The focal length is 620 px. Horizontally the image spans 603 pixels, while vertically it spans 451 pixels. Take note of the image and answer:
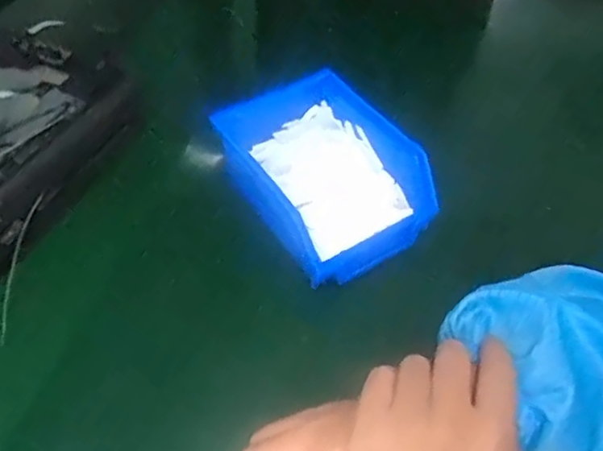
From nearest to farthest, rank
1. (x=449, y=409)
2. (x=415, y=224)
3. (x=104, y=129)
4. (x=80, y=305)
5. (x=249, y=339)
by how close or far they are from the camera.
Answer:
(x=449, y=409), (x=415, y=224), (x=104, y=129), (x=80, y=305), (x=249, y=339)

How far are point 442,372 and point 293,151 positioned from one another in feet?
0.69

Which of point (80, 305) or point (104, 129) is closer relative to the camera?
point (104, 129)

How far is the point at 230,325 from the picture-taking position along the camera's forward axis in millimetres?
687

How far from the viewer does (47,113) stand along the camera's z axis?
1.587ft

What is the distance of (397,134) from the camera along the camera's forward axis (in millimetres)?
435

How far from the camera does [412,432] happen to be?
0.29 m

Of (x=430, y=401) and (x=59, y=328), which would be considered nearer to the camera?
(x=430, y=401)

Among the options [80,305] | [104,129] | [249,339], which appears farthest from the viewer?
[249,339]

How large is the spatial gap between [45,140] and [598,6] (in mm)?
630

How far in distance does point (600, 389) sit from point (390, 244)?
15.4cm

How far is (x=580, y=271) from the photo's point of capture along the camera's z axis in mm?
377

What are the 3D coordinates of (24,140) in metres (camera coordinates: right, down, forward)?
(-0.207, -0.064, 0.464)

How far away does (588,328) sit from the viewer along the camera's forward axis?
33.9cm

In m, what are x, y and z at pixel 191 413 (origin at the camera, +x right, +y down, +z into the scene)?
(-0.119, 0.204, 0.672)

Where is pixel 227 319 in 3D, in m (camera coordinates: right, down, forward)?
(-0.081, 0.103, 0.679)

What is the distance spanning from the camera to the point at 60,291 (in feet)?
1.79

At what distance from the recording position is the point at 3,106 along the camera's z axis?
50.1cm

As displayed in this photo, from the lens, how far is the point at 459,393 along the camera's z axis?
0.30m

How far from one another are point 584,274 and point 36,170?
0.39 m

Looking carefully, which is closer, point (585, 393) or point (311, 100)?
point (585, 393)

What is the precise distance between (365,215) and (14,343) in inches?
13.16

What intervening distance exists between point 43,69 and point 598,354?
467 mm
